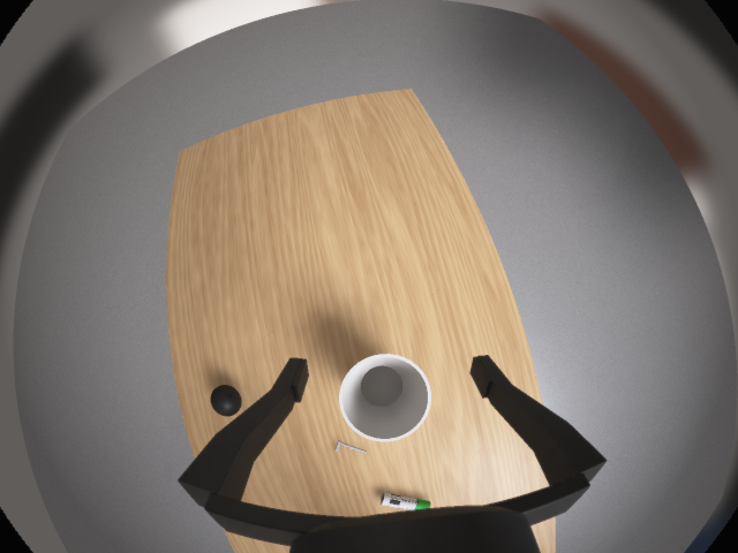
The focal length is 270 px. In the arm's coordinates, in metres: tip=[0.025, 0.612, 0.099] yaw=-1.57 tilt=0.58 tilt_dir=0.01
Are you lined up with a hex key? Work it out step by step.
Hex key: at (346, 445)
Spot straight below the gripper: (380, 360)
Error right in the picture ≈ -0.042 m
Error up in the picture ≈ -0.117 m
Picture right, in the arm's axes = (cos(yaw), sin(yaw)) = (cos(-1.57), sin(-1.57)) = (0.001, -1.000)
Picture up, in the arm's axes = (-sin(yaw), cos(yaw)) = (1.000, 0.001)
Move = error right × picture right + error up × picture up = -0.042 × (0.001, -1.000) + (-0.117) × (1.000, 0.001) = (-0.117, 0.042) m
Target = tip + move = (0.025, 0.612) + (-0.117, 0.042) = (-0.092, 0.654) m
Length of the move = √((-0.117)² + 0.042²) = 0.124 m
Lined up (within 0.02 m)? 0.124 ≥ 0.02, so no
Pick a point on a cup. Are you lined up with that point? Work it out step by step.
Cup: at (385, 398)
Spot straight below the gripper: (380, 360)
Error right in the picture ≈ 0.008 m
Error up in the picture ≈ -0.051 m
Picture right, in the arm's axes = (cos(yaw), sin(yaw)) = (cos(-1.57), sin(-1.57)) = (0.001, -1.000)
Picture up, in the arm's axes = (-sin(yaw), cos(yaw)) = (1.000, 0.001)
Move = error right × picture right + error up × picture up = 0.008 × (0.001, -1.000) + (-0.051) × (1.000, 0.001) = (-0.051, -0.008) m
Target = tip + move = (0.025, 0.612) + (-0.051, -0.008) = (-0.026, 0.604) m
Length of the move = √((-0.051)² + (-0.008)²) = 0.052 m
Lined up (within 0.02 m)? 0.052 ≥ 0.02, so no
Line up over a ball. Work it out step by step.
Ball: at (226, 400)
Spot straight below the gripper: (380, 360)
Error right in the picture ≈ -0.191 m
Error up in the picture ≈ -0.063 m
Picture right, in the arm's axes = (cos(yaw), sin(yaw)) = (cos(-1.57), sin(-1.57)) = (0.001, -1.000)
Picture up, in the arm's axes = (-sin(yaw), cos(yaw)) = (1.000, 0.001)
Move = error right × picture right + error up × picture up = -0.191 × (0.001, -1.000) + (-0.063) × (1.000, 0.001) = (-0.063, 0.191) m
Target = tip + move = (0.025, 0.612) + (-0.063, 0.191) = (-0.038, 0.803) m
Length of the move = √((-0.063)² + 0.191²) = 0.201 m
Lined up before the move (within 0.02 m)? 0.201 ≥ 0.02, so no
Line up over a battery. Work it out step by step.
Battery: at (404, 502)
Spot straight below the gripper: (380, 360)
Error right in the picture ≈ 0.033 m
Error up in the picture ≈ -0.201 m
Picture right, in the arm's axes = (cos(yaw), sin(yaw)) = (cos(-1.57), sin(-1.57)) = (0.001, -1.000)
Picture up, in the arm's axes = (-sin(yaw), cos(yaw)) = (1.000, 0.001)
Move = error right × picture right + error up × picture up = 0.033 × (0.001, -1.000) + (-0.201) × (1.000, 0.001) = (-0.201, -0.033) m
Target = tip + move = (0.025, 0.612) + (-0.201, -0.033) = (-0.176, 0.579) m
Length of the move = √((-0.201)² + (-0.033)²) = 0.204 m
Lined up before the move (within 0.02 m)? 0.204 ≥ 0.02, so no
